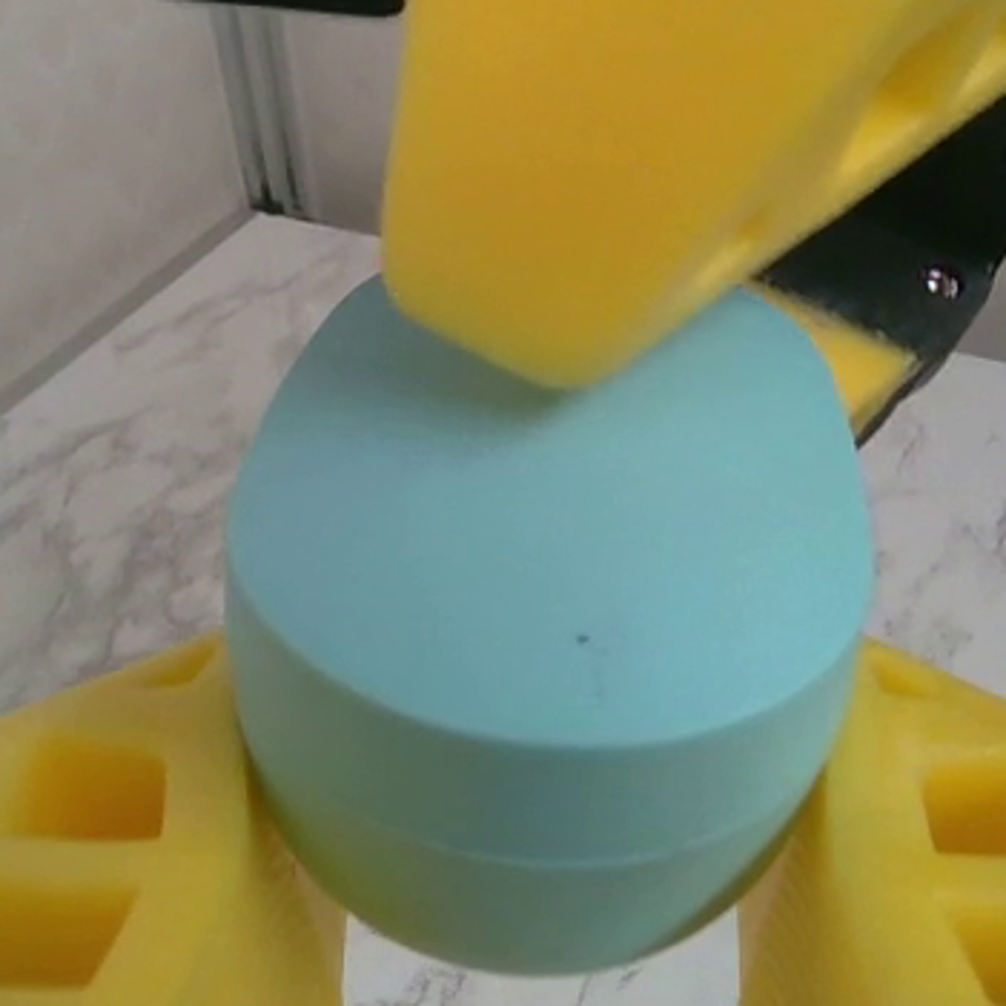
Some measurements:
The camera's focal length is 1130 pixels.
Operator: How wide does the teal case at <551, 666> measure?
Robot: roughly 3.5cm
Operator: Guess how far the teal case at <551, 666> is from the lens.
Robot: roughly 5.6cm
